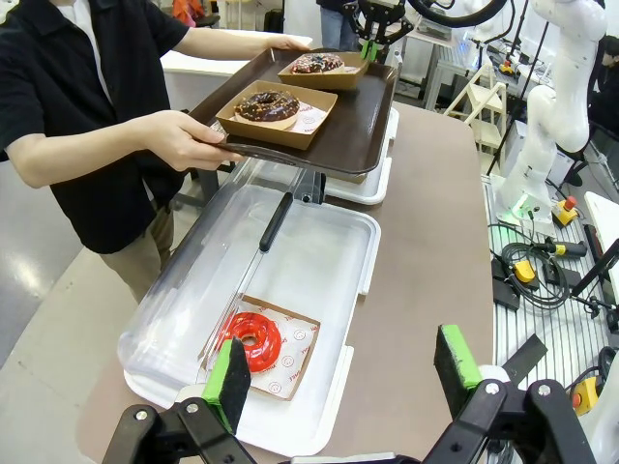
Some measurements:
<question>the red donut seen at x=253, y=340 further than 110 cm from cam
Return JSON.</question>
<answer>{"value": false}</answer>
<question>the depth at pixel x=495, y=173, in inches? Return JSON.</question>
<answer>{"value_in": 79.6}</answer>
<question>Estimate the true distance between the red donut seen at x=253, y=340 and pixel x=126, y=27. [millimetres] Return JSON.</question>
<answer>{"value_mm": 597}</answer>
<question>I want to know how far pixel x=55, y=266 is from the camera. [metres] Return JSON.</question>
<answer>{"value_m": 1.570}</answer>
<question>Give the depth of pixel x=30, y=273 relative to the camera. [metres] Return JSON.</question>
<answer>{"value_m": 1.513}</answer>
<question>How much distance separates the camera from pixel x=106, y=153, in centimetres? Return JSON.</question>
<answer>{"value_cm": 43.1}</answer>
